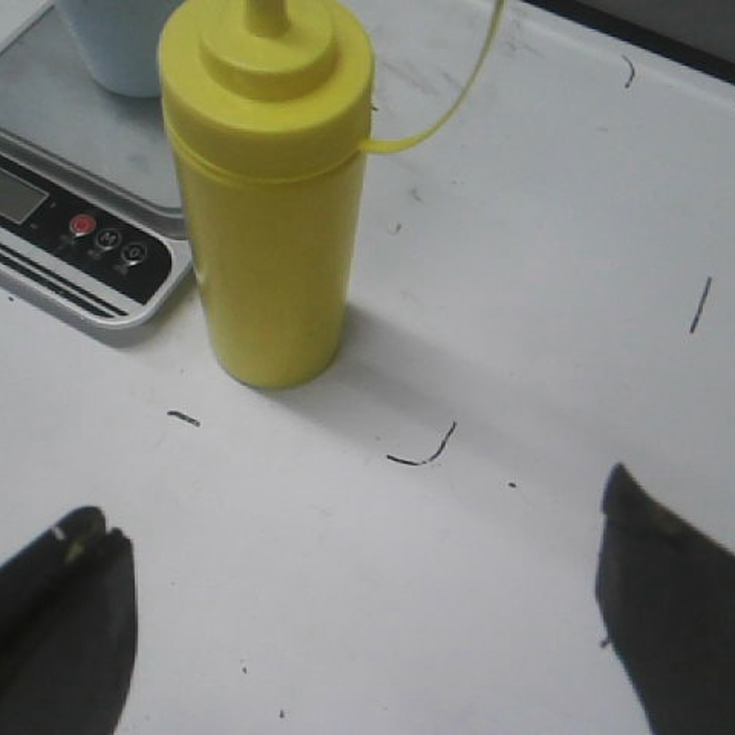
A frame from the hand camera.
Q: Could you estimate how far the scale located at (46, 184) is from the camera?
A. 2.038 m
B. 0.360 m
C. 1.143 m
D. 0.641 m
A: B
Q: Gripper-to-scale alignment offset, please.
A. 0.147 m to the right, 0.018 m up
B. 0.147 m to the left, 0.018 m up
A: B
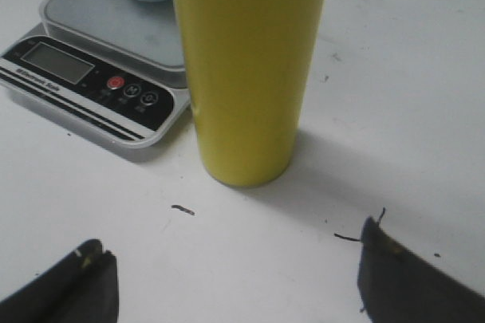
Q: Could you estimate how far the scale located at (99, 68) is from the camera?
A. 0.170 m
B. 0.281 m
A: B
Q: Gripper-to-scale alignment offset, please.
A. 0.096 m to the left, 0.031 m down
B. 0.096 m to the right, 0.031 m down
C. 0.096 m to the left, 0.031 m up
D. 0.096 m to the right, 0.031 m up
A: C
